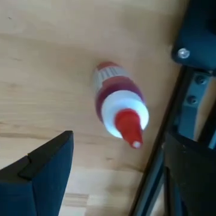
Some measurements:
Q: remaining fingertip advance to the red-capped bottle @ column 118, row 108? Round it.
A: 0.01 m or so.
